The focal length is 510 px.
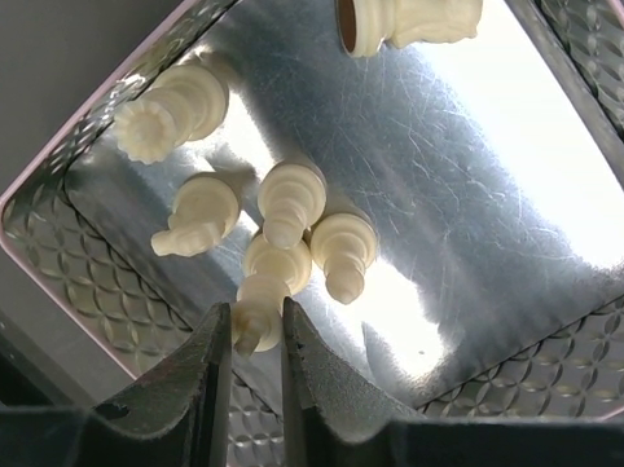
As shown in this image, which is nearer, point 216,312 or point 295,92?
point 216,312

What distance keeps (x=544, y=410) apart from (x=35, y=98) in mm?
215

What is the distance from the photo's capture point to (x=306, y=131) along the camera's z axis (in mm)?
180

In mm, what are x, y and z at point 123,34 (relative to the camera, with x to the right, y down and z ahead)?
(-66, -70, 173)

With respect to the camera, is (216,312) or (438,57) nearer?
(216,312)

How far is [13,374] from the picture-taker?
0.224m

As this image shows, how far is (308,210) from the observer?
0.574 feet

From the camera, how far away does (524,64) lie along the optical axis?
0.557 ft

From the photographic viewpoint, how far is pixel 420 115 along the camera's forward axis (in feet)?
0.580

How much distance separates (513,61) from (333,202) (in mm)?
75

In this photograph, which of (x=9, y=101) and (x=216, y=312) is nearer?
(x=216, y=312)

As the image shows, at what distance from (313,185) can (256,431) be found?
0.105 meters

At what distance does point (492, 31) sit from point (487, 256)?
7.9cm

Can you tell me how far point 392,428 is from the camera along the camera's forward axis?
0.114 feet

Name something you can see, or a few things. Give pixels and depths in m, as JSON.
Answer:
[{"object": "tray", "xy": [583, 356], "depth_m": 0.187}]

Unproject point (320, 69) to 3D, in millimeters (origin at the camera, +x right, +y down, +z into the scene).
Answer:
(3, -55, 172)

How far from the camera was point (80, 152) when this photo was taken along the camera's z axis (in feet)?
0.602

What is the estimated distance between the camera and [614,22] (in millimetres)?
130
